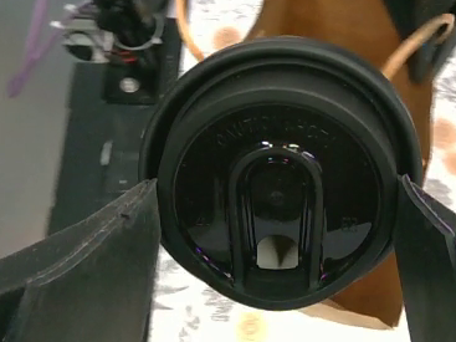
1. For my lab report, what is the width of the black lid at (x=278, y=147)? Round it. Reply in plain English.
The black lid at (x=278, y=147) measures 8 cm across.
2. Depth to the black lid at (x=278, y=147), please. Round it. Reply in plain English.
The camera sees the black lid at (x=278, y=147) at a depth of 13 cm.
